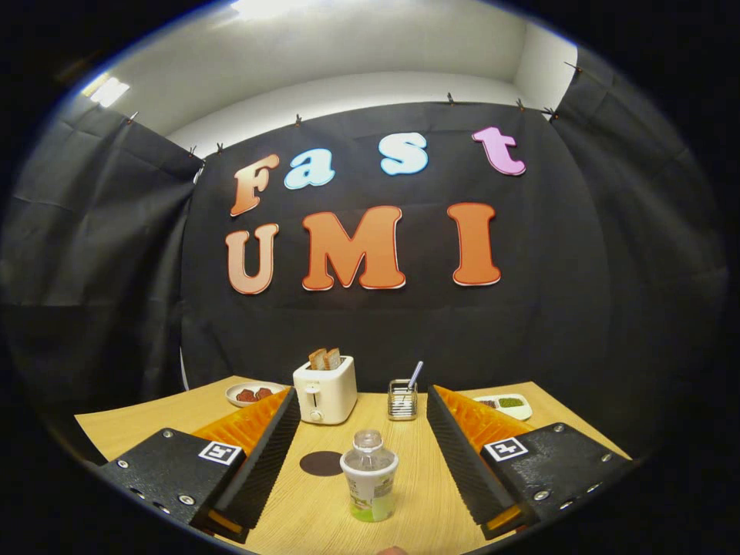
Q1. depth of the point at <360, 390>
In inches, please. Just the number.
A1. 25.6

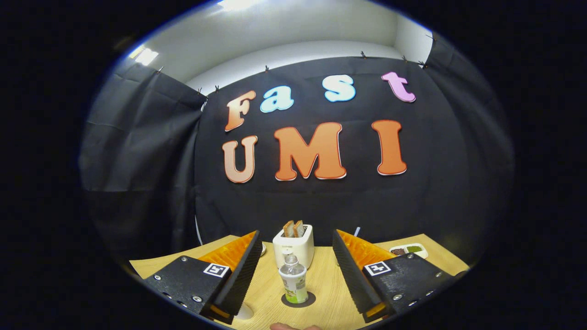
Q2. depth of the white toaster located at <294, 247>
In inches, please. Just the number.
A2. 14.3

